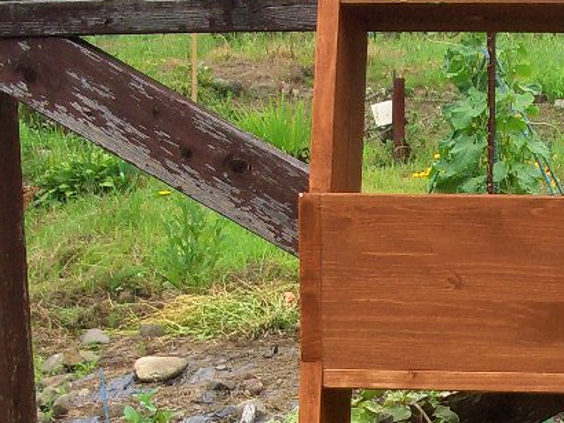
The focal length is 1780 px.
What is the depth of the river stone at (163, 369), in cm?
524.0
